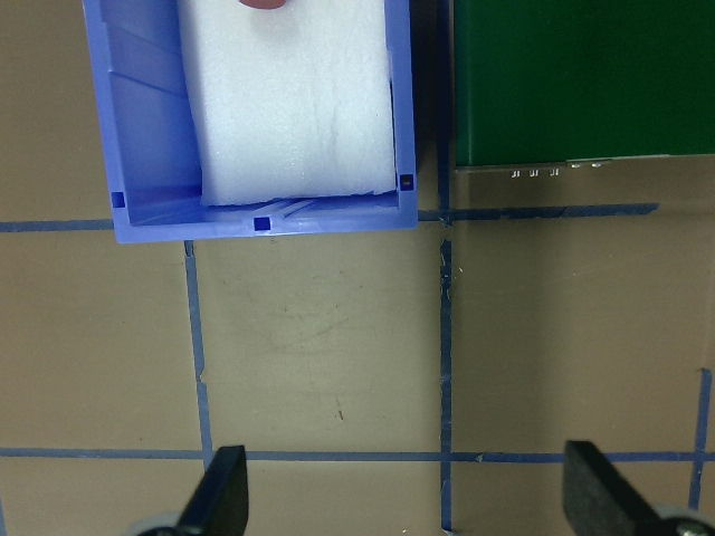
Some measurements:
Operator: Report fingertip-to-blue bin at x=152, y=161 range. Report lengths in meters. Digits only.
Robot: 0.305
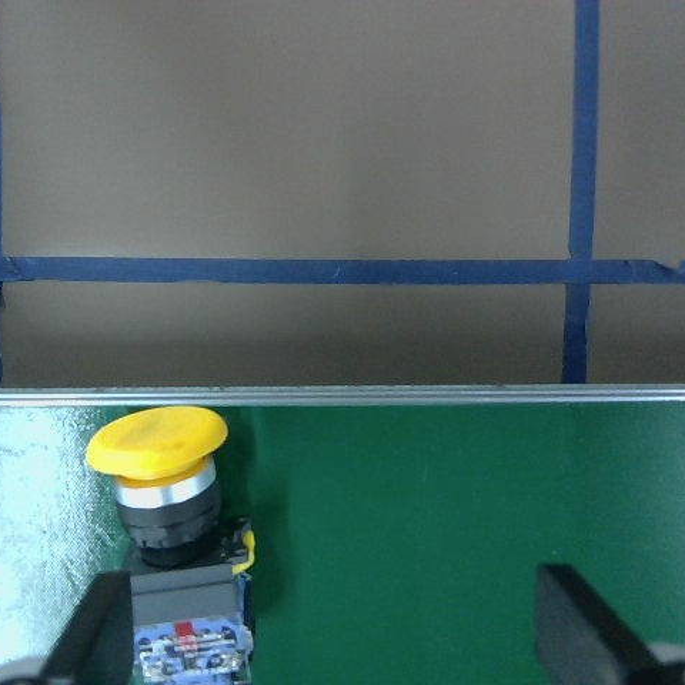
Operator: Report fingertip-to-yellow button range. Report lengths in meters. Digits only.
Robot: 0.067
